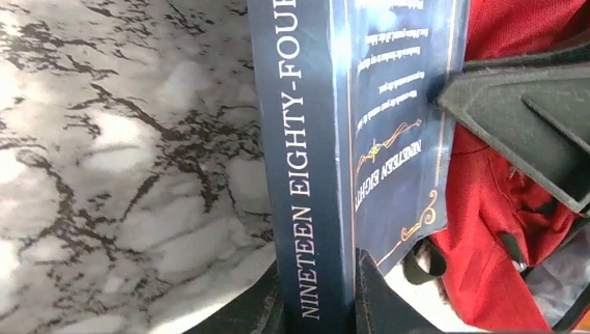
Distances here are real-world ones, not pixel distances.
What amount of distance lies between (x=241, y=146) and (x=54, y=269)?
0.063 metres

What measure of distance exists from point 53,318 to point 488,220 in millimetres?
265

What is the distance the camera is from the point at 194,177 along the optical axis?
138 mm

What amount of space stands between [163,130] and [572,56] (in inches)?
7.28

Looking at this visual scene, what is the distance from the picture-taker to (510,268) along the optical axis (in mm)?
334

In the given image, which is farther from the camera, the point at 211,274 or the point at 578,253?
the point at 578,253

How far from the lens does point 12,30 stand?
0.100 metres

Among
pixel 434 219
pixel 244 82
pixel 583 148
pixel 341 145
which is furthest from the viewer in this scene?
pixel 434 219

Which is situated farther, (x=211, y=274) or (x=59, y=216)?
(x=211, y=274)

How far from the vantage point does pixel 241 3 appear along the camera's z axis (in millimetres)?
140

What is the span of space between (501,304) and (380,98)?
0.963ft

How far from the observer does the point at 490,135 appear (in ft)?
0.593

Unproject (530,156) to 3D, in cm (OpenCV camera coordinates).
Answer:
(10.2, -0.5, 18.5)

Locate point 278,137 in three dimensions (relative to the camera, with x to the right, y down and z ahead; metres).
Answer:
(-0.003, -0.005, 0.086)

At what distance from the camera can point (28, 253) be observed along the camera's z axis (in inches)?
4.25

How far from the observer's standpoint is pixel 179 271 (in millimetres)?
140

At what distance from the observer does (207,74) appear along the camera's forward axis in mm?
136

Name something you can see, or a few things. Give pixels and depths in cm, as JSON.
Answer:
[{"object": "blue book", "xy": [304, 102], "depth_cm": 8.3}]
